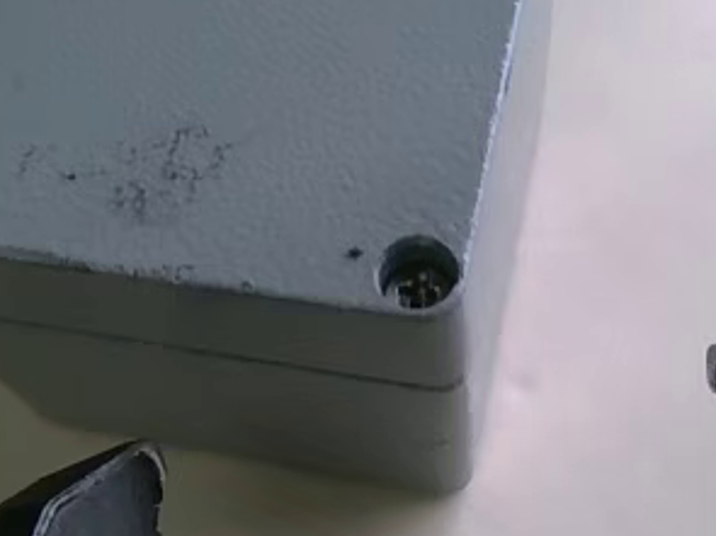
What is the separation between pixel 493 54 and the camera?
0.106 m

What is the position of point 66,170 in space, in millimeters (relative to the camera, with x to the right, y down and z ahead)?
(-32, -10, 106)

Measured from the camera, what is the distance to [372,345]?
0.102 metres

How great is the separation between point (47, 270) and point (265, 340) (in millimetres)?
25

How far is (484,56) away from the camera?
0.106 meters

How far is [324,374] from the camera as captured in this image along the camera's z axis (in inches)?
4.42

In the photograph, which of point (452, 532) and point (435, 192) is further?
point (452, 532)

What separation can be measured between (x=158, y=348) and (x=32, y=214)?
0.076 ft

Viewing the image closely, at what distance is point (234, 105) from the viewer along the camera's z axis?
0.353 feet

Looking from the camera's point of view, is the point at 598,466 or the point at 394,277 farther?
the point at 598,466

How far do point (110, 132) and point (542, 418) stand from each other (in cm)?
7.9

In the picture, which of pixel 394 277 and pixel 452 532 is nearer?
pixel 394 277

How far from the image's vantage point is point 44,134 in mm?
109

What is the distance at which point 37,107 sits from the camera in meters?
0.111

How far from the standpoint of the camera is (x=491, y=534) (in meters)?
0.139

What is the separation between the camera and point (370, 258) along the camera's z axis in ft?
0.314

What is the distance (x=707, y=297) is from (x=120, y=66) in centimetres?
9.9

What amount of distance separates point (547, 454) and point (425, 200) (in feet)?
0.205

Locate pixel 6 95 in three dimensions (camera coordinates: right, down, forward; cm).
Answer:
(-4.1, -2.0, 11.2)

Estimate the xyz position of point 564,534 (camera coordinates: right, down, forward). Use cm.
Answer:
(3.1, 4.0, 13.8)

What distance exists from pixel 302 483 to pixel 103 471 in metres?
0.061
